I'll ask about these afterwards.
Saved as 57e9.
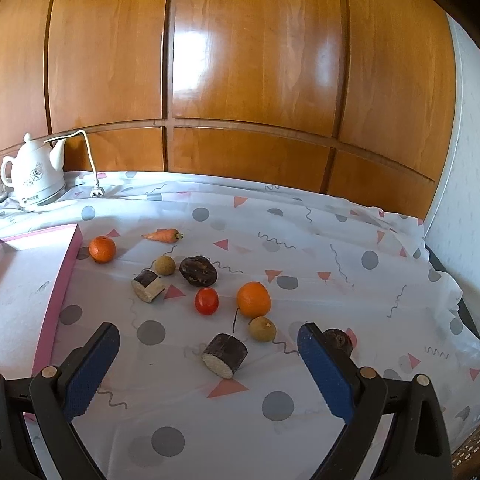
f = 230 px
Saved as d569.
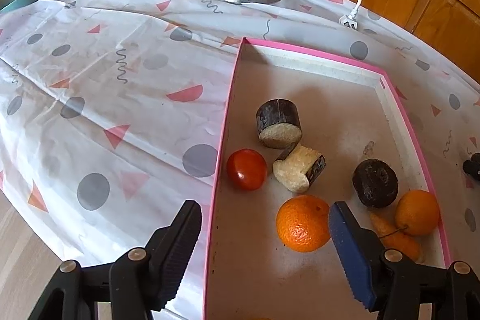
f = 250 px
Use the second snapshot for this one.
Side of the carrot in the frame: right.
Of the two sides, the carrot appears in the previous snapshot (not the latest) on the left.
